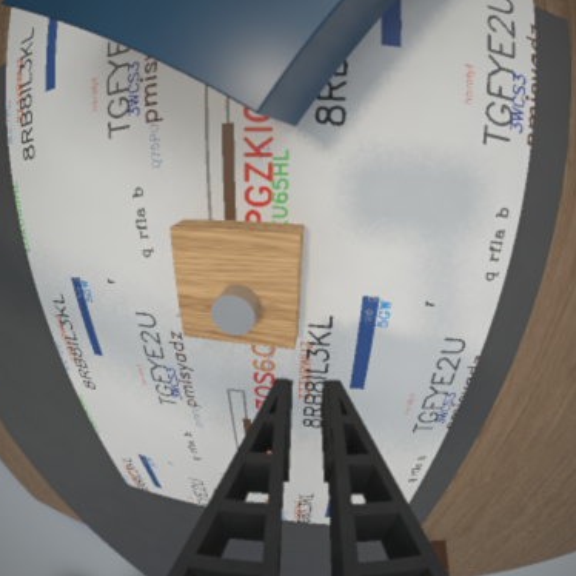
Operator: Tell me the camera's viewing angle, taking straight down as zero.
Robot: about 27 deg
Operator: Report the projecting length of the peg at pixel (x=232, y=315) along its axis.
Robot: about 0.011 m
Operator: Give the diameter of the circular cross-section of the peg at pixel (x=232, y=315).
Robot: about 0.021 m
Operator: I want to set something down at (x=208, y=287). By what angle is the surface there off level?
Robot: about 0 deg
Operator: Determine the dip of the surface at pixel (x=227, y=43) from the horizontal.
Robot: about 0 deg
